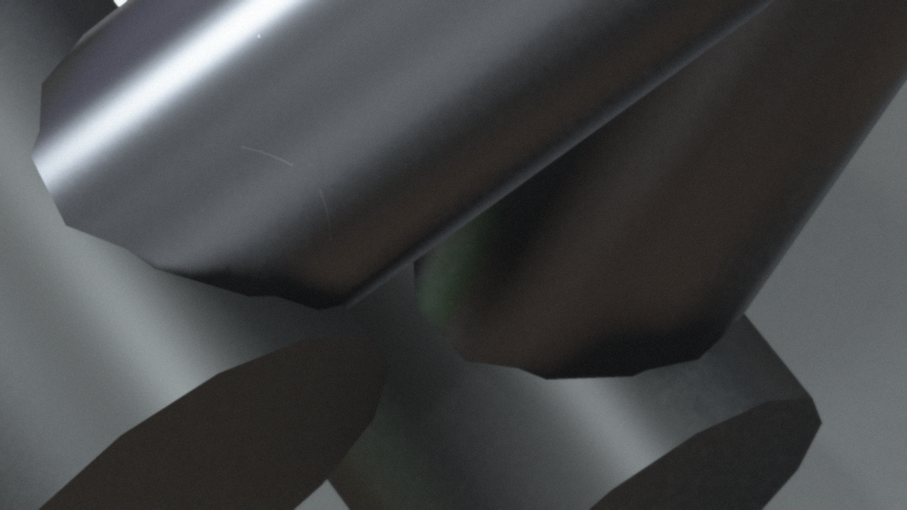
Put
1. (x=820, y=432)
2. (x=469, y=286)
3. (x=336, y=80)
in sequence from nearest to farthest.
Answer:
(x=336, y=80)
(x=469, y=286)
(x=820, y=432)

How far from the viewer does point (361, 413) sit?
0.74 metres

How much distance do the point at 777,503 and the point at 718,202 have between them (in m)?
0.25

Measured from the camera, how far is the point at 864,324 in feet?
3.20

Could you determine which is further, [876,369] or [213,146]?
[876,369]

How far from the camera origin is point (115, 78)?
0.69m

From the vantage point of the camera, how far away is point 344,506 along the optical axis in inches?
36.25

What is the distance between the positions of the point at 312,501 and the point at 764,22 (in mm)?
275

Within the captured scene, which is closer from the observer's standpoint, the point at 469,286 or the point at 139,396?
the point at 139,396

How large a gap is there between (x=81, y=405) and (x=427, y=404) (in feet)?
0.36

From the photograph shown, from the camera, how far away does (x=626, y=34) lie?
663 mm

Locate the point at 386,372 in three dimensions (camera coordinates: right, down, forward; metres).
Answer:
(-0.013, 0.023, 0.731)

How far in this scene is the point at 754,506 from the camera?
32.51 inches

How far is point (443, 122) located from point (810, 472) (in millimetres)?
313

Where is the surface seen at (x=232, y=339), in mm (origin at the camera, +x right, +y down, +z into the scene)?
(-41, 16, 685)

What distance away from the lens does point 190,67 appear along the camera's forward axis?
68.2cm

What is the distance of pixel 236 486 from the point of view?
0.73 m

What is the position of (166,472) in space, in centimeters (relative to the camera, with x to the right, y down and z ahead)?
(-5.4, 4.1, 70.2)

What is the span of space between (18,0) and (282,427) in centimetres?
9.7

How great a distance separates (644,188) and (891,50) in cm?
5.7

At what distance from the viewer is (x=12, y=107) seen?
0.70 metres

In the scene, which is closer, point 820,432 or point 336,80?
point 336,80

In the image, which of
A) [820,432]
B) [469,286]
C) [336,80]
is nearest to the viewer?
[336,80]
